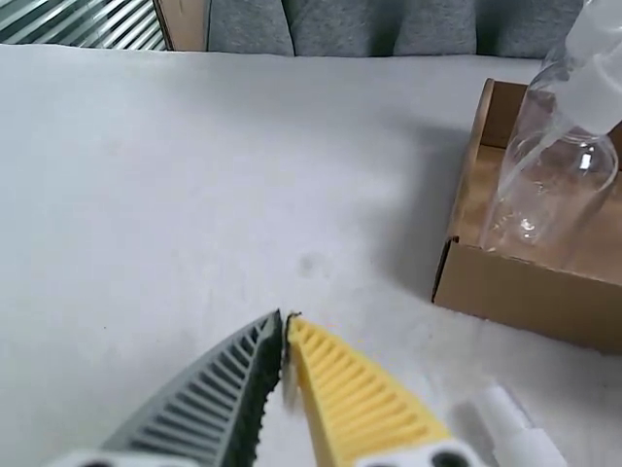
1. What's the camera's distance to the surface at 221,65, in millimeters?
421
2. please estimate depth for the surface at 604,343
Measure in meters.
0.207
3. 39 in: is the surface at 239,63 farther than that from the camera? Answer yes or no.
no
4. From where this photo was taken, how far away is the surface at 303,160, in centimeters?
31.7
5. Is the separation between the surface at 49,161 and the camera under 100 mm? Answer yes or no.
no
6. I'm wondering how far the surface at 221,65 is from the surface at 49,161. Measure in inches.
7.1
